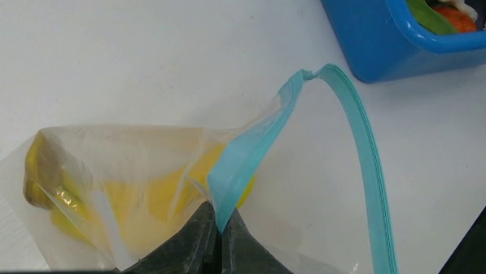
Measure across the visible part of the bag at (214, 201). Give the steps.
True size ≈ 37.4 cm
Opposite edges: (35, 240), (380, 166)
Apparent size = sqrt((380 - 35)^2 + (240 - 166)^2) = 353 px
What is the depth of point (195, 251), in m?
0.09
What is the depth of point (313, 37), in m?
0.46
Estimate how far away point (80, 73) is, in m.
0.37
